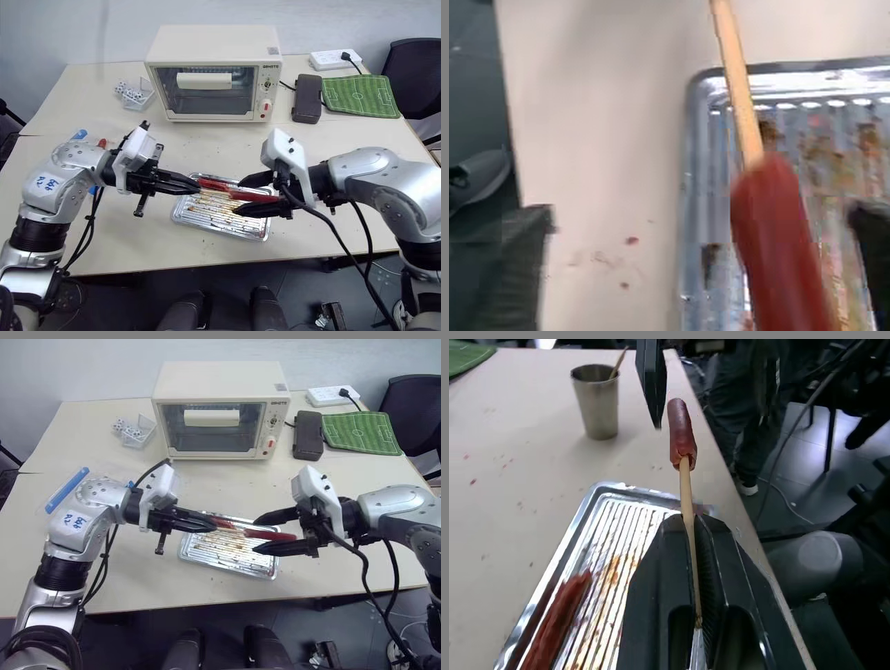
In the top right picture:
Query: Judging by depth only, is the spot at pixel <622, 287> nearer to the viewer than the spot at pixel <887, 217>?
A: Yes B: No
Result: B: No
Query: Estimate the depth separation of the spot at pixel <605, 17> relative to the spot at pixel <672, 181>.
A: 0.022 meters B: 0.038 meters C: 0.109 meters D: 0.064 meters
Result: D: 0.064 meters
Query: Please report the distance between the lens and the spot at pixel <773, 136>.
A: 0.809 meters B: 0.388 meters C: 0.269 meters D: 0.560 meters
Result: C: 0.269 meters
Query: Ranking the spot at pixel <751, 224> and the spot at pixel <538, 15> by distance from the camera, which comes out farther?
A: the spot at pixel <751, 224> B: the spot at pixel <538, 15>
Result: B: the spot at pixel <538, 15>
